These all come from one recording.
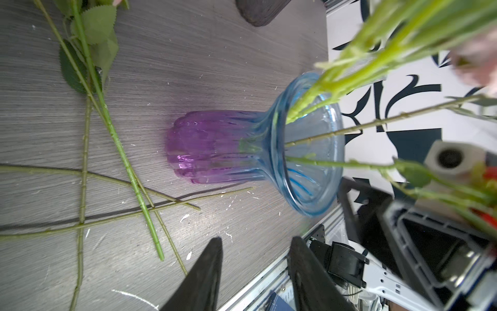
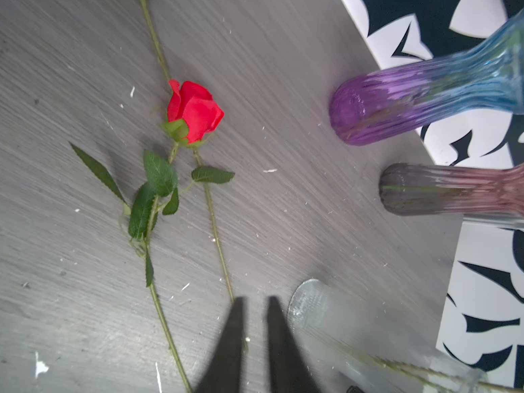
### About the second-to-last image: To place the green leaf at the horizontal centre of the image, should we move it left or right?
right

